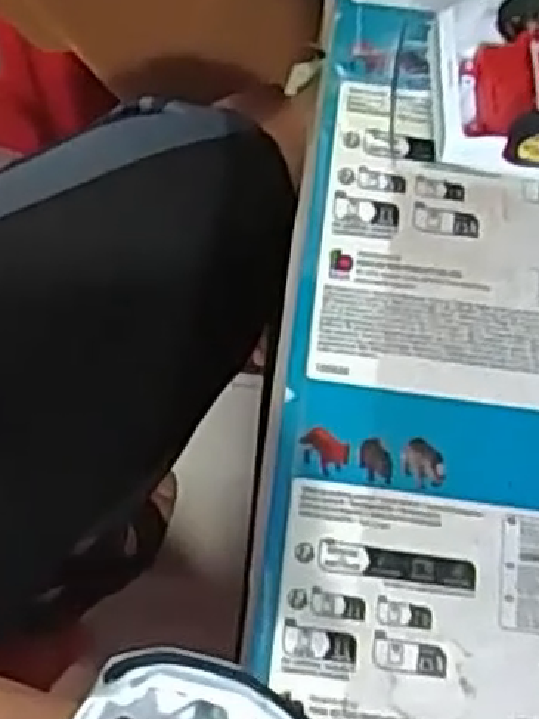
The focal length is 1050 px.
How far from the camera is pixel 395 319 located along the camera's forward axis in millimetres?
344

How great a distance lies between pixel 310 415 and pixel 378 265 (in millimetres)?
57

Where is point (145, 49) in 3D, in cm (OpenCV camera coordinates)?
(-8.3, -20.7, 70.5)

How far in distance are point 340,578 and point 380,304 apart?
0.090 metres

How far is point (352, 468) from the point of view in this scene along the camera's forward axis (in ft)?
1.077

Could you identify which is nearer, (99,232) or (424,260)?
(424,260)

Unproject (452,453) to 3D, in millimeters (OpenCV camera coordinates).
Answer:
(57, 30, 332)

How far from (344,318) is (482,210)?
0.061 m

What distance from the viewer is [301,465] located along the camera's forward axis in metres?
0.328

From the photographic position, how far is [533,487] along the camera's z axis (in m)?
0.331

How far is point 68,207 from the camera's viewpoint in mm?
492

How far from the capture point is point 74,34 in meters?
0.710

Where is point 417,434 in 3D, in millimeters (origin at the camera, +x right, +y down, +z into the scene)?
(46, 24, 333)

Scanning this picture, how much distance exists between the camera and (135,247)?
1.611ft

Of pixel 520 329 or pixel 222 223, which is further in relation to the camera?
pixel 222 223

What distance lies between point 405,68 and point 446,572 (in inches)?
6.95

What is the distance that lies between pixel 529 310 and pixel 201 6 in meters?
0.401

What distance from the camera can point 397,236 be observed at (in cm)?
35.3

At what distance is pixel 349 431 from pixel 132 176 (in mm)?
221

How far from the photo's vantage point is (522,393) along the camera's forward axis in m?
0.340
